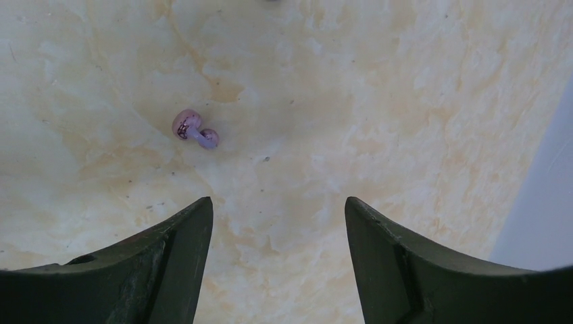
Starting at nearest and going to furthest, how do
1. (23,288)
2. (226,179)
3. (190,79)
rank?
(23,288), (190,79), (226,179)

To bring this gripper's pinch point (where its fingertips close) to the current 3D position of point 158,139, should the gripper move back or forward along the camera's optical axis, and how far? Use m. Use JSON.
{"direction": "forward", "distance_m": 0.023}

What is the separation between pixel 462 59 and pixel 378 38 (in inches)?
4.04

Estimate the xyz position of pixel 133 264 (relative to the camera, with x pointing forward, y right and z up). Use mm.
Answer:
(69, -37, -24)

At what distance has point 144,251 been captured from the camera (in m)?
0.08

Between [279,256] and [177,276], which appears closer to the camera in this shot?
[177,276]

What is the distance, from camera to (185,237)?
0.343 feet

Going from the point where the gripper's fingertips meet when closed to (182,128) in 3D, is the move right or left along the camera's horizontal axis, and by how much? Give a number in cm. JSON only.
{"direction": "left", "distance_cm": 5.3}

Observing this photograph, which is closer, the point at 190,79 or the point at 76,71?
the point at 76,71

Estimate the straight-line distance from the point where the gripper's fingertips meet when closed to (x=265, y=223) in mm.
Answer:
93

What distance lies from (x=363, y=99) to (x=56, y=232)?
0.728ft

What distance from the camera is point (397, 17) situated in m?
0.21

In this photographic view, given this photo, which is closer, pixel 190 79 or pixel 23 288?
pixel 23 288

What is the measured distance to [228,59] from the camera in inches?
6.68

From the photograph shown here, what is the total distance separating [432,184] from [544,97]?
18.3 cm

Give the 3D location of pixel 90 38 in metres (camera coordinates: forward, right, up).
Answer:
(0.138, -0.093, 0.060)

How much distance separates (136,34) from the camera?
145 millimetres

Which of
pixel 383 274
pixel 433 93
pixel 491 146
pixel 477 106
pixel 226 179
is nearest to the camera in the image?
pixel 383 274

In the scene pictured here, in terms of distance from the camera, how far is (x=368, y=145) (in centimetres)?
25.1

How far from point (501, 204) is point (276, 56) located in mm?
423

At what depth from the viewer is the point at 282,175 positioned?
0.733 ft

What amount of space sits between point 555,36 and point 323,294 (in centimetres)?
36.7

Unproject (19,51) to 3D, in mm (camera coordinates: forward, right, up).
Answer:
(129, -119, 50)

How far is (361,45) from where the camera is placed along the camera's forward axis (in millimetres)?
205

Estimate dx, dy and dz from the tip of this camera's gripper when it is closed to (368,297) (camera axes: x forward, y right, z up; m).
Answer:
(-0.039, 0.035, -0.030)

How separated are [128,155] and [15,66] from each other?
2.45 inches

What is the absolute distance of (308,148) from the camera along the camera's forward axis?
0.22 m
